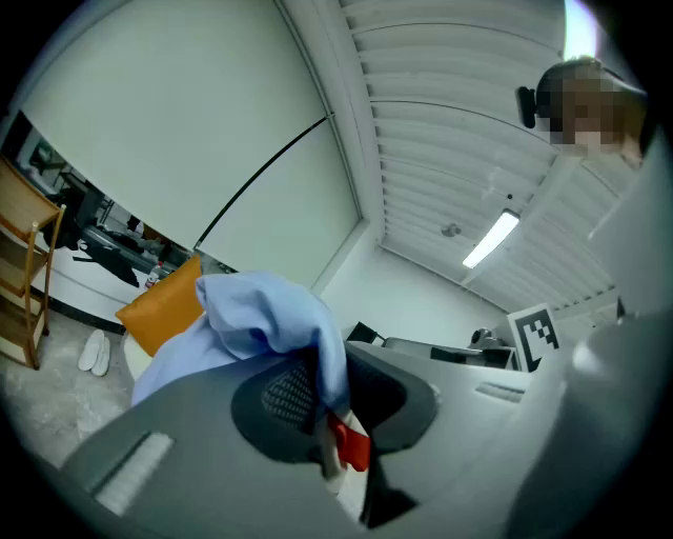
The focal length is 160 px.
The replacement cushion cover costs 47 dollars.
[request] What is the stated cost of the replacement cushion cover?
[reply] The replacement cushion cover costs 47 dollars.
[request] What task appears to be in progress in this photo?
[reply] A gripper appears to be picking up or handling a piece of fabric.
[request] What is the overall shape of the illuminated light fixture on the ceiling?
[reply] A long, narrow rectangle
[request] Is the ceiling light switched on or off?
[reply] Switched on
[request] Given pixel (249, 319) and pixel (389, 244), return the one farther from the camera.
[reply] Pixel (389, 244)
